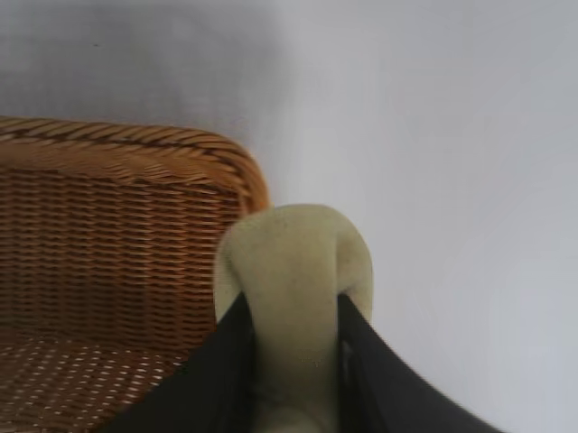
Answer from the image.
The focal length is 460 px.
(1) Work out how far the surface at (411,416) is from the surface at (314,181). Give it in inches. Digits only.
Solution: 9.7
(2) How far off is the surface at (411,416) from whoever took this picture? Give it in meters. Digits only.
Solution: 0.068
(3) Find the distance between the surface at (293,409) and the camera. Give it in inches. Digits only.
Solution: 3.8
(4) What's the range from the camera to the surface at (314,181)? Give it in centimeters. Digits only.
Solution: 30.8
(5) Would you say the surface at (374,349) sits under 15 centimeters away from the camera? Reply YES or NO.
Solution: YES.
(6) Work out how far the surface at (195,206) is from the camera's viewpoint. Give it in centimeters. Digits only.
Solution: 30.7
